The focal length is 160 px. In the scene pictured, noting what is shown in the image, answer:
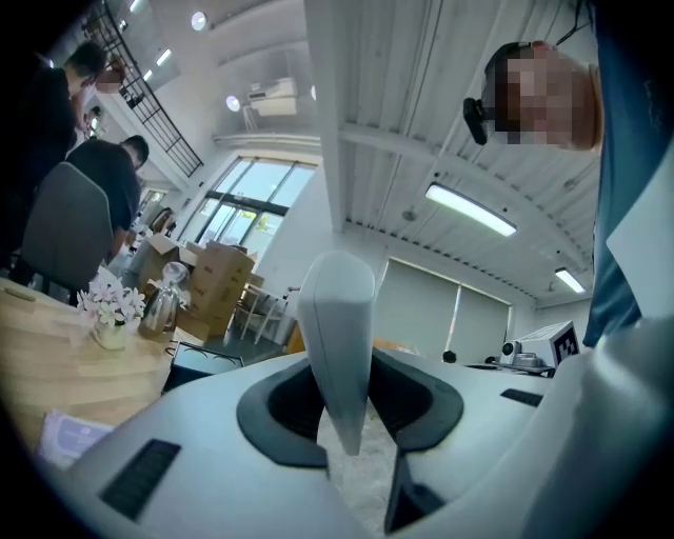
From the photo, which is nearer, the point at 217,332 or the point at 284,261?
the point at 217,332

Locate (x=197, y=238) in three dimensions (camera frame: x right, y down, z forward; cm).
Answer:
(-387.3, -85.2, 338.5)

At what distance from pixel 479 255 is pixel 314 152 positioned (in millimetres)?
4750

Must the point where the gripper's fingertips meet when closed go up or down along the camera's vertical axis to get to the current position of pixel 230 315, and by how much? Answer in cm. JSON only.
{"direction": "down", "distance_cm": 50.9}

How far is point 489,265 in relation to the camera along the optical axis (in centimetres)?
253.6

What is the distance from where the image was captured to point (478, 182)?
1.217 meters

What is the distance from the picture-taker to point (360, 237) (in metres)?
3.126

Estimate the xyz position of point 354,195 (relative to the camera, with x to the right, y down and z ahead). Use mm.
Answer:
(200, -1190, 2389)

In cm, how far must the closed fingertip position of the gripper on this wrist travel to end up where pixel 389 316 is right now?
295.3

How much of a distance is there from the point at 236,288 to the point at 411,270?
3002 millimetres

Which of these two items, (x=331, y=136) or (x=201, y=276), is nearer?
(x=331, y=136)

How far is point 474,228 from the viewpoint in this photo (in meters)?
1.956

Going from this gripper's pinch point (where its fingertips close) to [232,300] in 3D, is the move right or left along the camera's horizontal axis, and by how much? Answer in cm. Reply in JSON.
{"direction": "left", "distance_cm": 133.9}

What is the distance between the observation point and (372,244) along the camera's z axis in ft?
10.167

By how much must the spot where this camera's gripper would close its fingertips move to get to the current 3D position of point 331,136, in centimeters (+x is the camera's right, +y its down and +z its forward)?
(-11.3, -138.4, 119.9)

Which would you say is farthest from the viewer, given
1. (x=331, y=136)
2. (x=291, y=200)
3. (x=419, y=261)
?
(x=291, y=200)

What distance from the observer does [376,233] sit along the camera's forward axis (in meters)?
3.098

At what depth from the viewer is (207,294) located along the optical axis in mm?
1437

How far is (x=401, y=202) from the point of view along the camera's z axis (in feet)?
7.112

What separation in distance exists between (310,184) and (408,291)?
10.414 ft

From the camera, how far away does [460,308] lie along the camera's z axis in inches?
112.49

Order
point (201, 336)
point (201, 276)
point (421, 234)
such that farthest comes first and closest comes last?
point (421, 234), point (201, 276), point (201, 336)

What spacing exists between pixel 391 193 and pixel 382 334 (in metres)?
2.349

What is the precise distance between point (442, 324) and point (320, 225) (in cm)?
317.7

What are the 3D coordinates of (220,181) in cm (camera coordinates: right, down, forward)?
(-395.7, -290.0, 408.1)

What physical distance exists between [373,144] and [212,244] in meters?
2.136

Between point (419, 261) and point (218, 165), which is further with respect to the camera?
point (218, 165)
